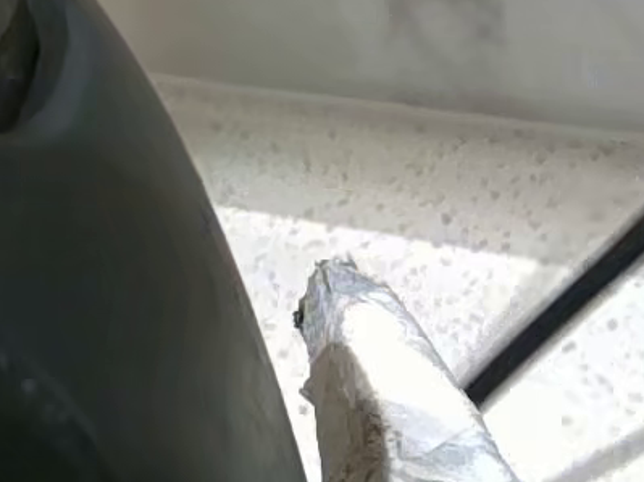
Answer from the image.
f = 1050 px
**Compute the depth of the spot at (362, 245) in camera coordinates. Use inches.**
15.6 in.

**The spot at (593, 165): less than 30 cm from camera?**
No.

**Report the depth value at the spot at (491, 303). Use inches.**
14.7 in.

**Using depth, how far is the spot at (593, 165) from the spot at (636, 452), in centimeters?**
11.9 cm.

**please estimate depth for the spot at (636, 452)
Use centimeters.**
32.8 cm.

